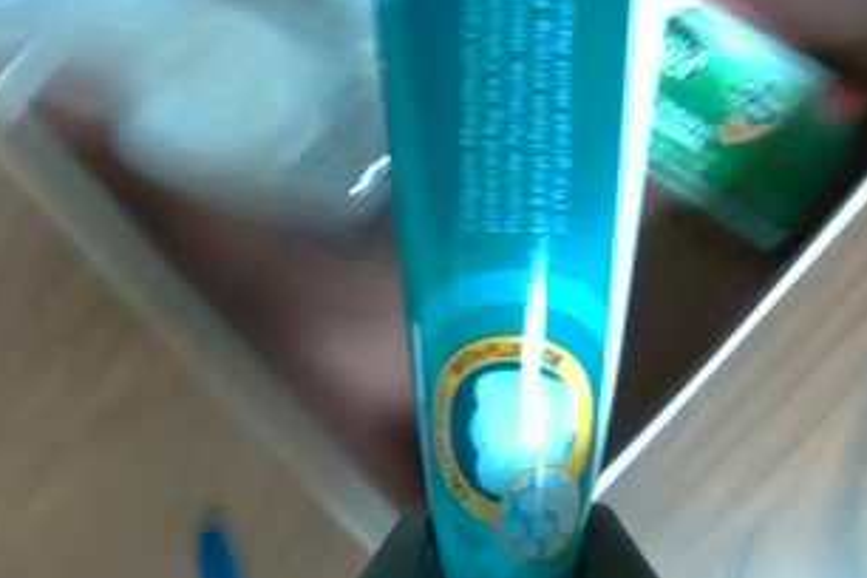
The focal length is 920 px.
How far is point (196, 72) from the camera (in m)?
0.197
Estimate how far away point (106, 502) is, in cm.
31.5
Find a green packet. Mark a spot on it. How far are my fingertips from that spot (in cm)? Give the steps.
Where the fingertips would meet: pixel (479, 553), depth ≈ 9.5 cm
Green packet: pixel (755, 126), depth ≈ 28.0 cm
Ahead = object depth - fingertip depth = 28.0 - 9.5 = 18.5 cm
Right of the fingertips ≈ 8.2 cm
Down from the fingertips ≈ -6.5 cm
Straight-line distance = √(ahead² + right² + down²) = √(18.5² + 8.2² + (-6.5)²) = 21.3 cm
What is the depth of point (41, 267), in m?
0.336
